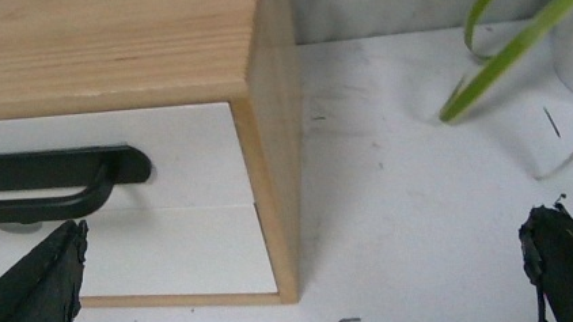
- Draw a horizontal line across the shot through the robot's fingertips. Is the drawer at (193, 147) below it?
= no
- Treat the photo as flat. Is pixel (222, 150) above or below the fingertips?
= above
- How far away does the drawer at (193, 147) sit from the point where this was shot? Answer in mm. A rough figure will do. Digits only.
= 288
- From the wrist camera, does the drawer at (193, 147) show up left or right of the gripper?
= left
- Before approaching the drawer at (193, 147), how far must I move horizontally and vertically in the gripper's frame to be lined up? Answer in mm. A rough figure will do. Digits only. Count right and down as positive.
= [-33, 94]
